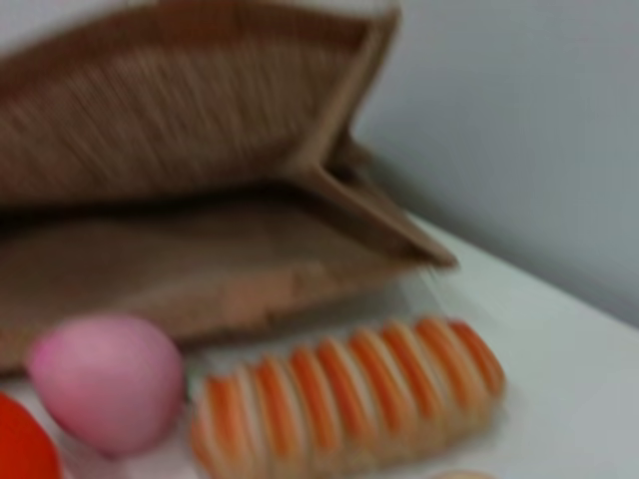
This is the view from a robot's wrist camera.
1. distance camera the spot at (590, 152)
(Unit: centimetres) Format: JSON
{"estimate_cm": 42.6}
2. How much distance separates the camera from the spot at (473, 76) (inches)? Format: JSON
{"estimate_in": 19.4}
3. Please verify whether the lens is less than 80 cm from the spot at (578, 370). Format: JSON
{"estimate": true}
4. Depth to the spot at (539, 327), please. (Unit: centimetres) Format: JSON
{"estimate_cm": 40.3}
